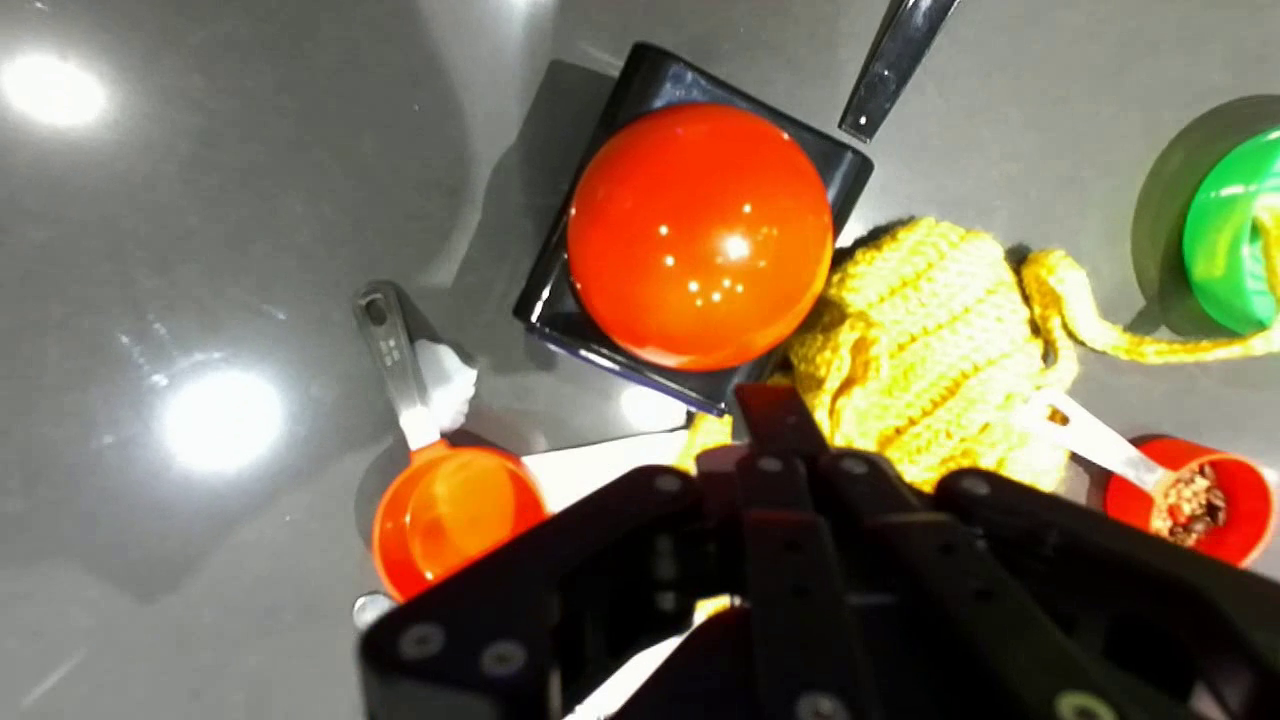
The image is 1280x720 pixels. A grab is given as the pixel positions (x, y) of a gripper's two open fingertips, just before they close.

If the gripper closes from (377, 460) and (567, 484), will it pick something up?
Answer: Yes

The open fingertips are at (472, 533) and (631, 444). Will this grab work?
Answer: No

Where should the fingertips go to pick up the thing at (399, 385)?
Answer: [[367, 520], [527, 425]]

